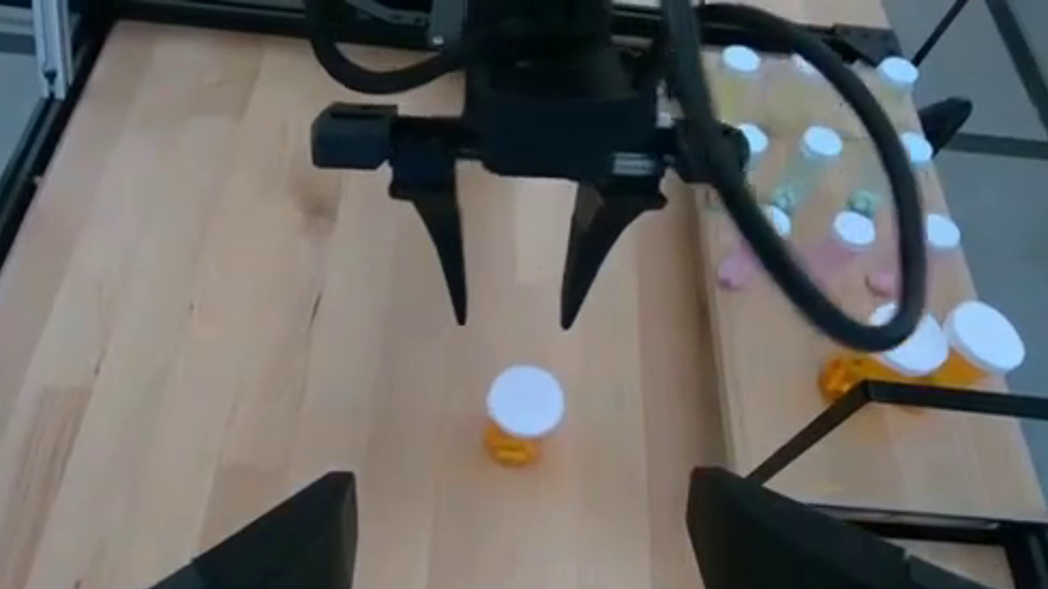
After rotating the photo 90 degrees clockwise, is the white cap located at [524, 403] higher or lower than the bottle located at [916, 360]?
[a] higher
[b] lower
a
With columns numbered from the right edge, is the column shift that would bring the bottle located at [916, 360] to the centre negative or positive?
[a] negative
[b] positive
b
